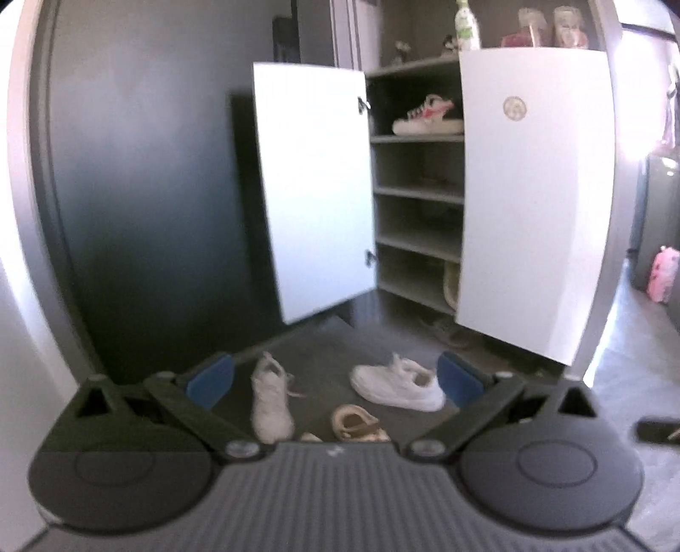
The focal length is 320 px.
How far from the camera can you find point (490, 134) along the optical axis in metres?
0.650

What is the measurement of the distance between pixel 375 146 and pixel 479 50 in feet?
1.658

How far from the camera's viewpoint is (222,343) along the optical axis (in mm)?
1084

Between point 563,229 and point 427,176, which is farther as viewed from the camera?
point 427,176

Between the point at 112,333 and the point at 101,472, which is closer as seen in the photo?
the point at 101,472

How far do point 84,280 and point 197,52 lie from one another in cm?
79.0

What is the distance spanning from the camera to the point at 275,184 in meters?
0.844

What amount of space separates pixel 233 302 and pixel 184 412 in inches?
41.59

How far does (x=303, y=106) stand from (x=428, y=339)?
0.910 m

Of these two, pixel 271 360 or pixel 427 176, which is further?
pixel 427 176

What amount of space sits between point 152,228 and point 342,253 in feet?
2.039

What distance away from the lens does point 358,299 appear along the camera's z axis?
1.193 m

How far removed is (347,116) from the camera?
0.908m

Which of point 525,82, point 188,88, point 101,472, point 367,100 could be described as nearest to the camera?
point 101,472

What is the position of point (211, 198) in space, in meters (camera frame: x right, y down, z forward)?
(-0.402, -0.270, 0.929)

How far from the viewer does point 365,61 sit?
89.5 centimetres

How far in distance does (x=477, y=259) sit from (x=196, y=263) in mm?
852

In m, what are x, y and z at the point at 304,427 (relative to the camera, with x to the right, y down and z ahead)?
(-0.088, 0.400, 0.806)

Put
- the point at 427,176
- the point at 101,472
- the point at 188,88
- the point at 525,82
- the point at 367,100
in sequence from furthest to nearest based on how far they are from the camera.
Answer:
1. the point at 427,176
2. the point at 367,100
3. the point at 188,88
4. the point at 525,82
5. the point at 101,472

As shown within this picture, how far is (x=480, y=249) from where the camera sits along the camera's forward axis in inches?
31.02

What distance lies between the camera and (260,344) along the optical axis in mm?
1188

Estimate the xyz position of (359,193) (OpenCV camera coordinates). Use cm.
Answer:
(7.4, -29.8, 102.9)

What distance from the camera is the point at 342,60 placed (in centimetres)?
85.8
